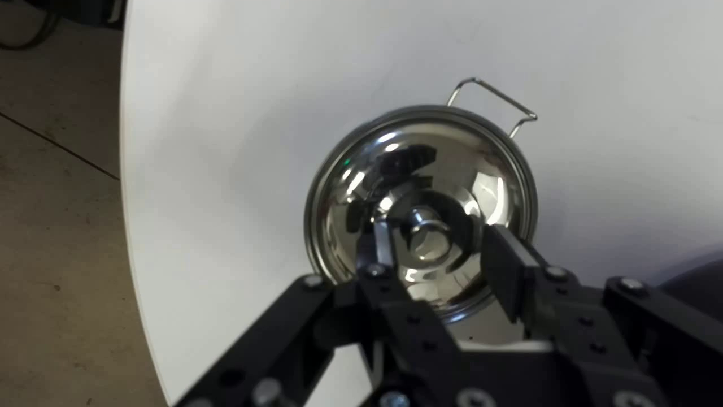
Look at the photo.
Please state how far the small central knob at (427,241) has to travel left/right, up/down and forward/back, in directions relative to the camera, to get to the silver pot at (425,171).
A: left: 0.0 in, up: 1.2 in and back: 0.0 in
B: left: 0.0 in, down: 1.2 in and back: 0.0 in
A

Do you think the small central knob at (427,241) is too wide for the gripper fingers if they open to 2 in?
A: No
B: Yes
A

